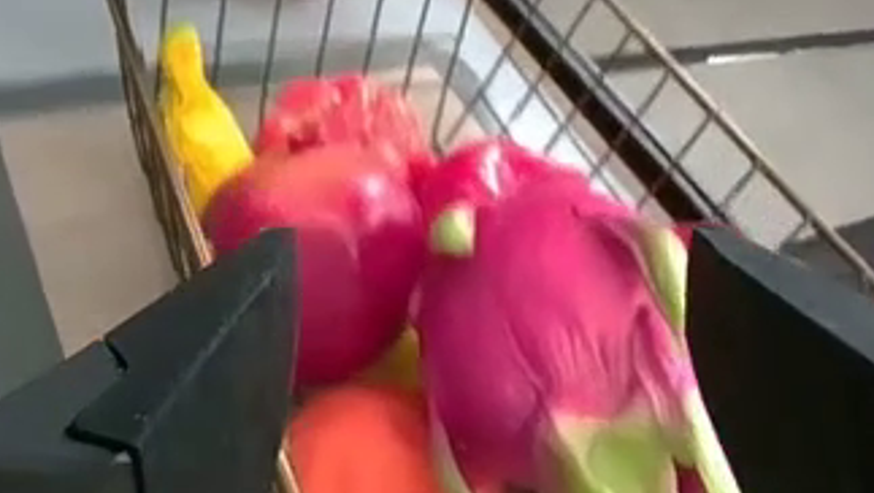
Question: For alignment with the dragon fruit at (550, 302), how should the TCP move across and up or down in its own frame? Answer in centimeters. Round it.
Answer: Right by 2 cm, down by 7 cm.

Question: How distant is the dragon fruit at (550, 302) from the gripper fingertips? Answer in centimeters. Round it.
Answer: 12 cm.

